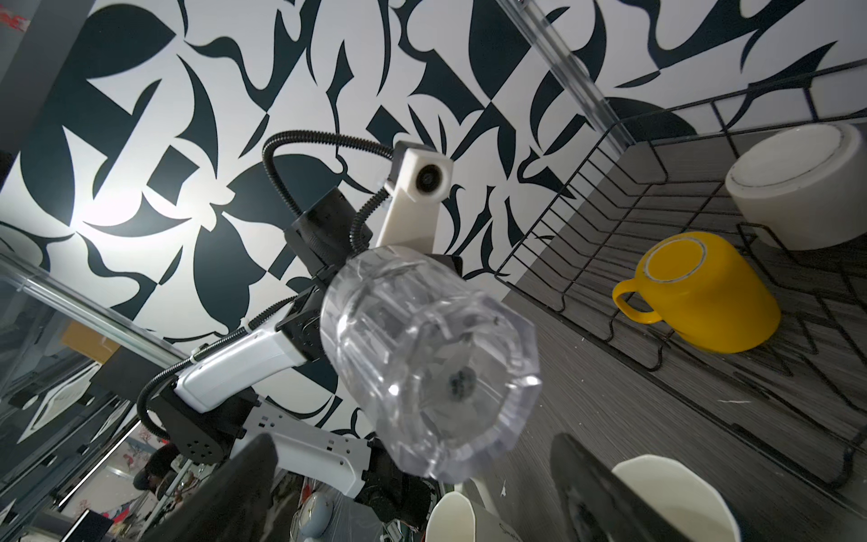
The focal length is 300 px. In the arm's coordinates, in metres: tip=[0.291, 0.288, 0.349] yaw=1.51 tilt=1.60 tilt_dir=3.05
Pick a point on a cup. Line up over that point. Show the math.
Cup: pixel (684, 499)
Spot straight below the gripper: below the picture
Gap right in the picture ≈ 0.020 m
Gap up in the picture ≈ 0.078 m
Picture right, in the arm's axes = (cos(yaw), sin(yaw)) = (cos(1.51), sin(1.51)) = (0.061, 0.998)
Picture up, in the arm's axes = (-sin(yaw), cos(yaw)) = (-0.998, 0.061)
Move = gap right · picture right + gap up · picture up = 0.020 · (0.061, 0.998) + 0.078 · (-0.998, 0.061) = (-0.077, 0.025) m
New position = tip + move = (0.291, 0.288) + (-0.077, 0.025) = (0.214, 0.313) m
Length of the move = √((-0.077)² + 0.025²) = 0.081 m
Lined up already (within 0.02 m)? 0.081 ≥ 0.02, so no
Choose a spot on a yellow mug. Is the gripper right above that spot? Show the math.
Yellow mug: pixel (702, 290)
Spot straight below the gripper: below the picture
Gap right in the picture ≈ 0.140 m
Gap up in the picture ≈ 0.174 m
Picture right, in the arm's axes = (cos(yaw), sin(yaw)) = (cos(1.51), sin(1.51)) = (0.061, 0.998)
Picture up, in the arm's axes = (-sin(yaw), cos(yaw)) = (-0.998, 0.061)
Move = gap right · picture right + gap up · picture up = 0.140 · (0.061, 0.998) + 0.174 · (-0.998, 0.061) = (-0.165, 0.150) m
New position = tip + move = (0.291, 0.288) + (-0.165, 0.150) = (0.126, 0.438) m
Length of the move = √((-0.165)² + 0.150²) = 0.223 m
Lined up (within 0.02 m)? 0.223 ≥ 0.02, so no
